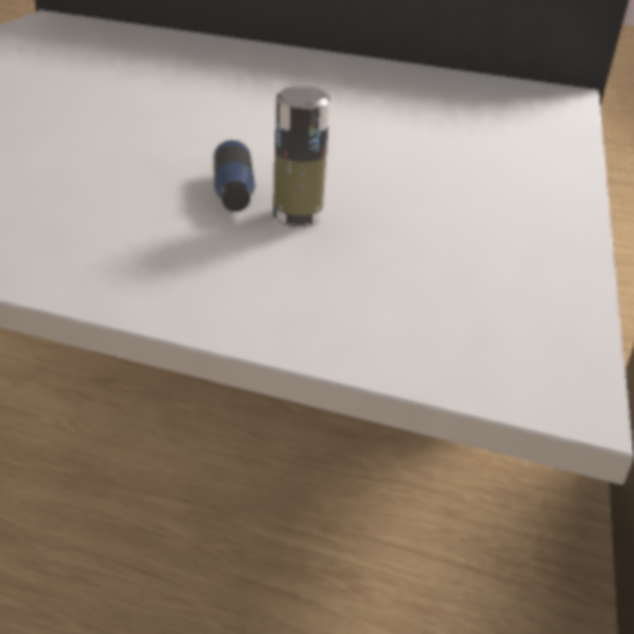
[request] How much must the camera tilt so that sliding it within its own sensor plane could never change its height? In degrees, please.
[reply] 54
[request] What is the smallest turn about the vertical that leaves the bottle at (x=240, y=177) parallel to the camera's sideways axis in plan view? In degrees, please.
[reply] 82
